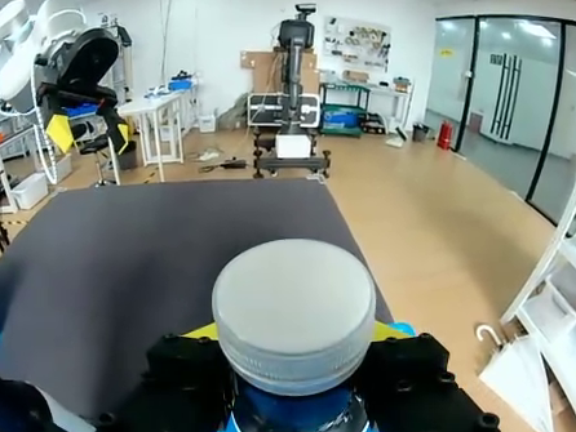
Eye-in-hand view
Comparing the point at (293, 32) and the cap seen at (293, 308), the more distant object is the point at (293, 32).
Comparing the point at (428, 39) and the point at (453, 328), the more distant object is the point at (428, 39).
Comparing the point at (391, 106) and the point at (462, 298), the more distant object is the point at (391, 106).
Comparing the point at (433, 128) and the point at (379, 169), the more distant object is the point at (433, 128).
